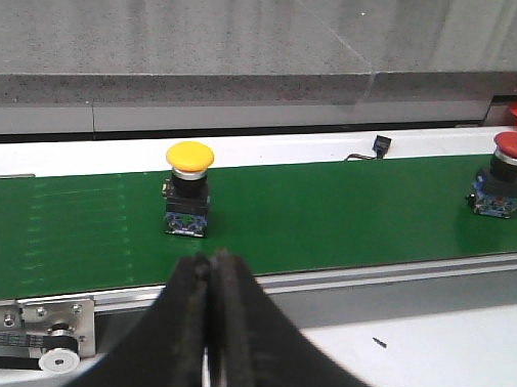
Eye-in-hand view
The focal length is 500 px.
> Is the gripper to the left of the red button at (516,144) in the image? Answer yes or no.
yes
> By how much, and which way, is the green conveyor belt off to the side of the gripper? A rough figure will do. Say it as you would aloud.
left one hundred fourteen millimetres
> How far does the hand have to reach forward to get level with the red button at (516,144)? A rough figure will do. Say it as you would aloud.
three hundred thirty-six millimetres
